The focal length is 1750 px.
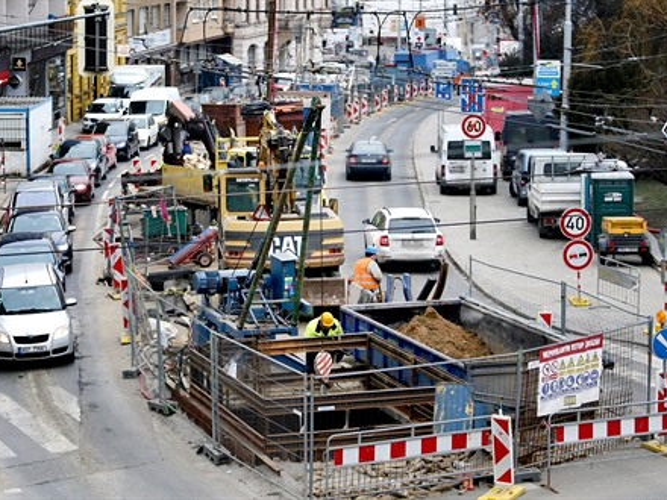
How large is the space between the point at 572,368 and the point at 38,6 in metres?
56.1

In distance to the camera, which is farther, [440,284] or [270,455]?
[440,284]

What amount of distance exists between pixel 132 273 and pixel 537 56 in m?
42.1

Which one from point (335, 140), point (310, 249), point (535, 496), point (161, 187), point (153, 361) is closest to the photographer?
point (535, 496)

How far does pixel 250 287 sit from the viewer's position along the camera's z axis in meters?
27.6

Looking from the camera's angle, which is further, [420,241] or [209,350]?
[420,241]

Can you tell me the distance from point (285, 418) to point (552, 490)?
3.53 m

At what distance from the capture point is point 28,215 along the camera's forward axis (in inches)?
1513

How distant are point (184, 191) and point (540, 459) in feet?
68.1

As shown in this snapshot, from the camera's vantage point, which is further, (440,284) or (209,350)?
(440,284)

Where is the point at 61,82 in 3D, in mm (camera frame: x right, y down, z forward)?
(-11985, -7382, 76592)

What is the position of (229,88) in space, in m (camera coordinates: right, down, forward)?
(-4.58, -7.12, 76.89)

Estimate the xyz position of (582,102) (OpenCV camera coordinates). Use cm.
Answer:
(832, -494, 5861)

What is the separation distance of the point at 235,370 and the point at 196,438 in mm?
1613

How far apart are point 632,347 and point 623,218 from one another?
1534 centimetres

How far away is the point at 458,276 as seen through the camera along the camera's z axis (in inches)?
1571

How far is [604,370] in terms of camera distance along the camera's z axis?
24587 millimetres

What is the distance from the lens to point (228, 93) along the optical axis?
72.3m

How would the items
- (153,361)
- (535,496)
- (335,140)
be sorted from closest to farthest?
(535,496)
(153,361)
(335,140)

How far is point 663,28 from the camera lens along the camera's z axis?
52.1 meters

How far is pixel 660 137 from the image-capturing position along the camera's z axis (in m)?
47.8

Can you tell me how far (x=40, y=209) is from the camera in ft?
129

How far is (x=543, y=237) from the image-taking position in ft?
147
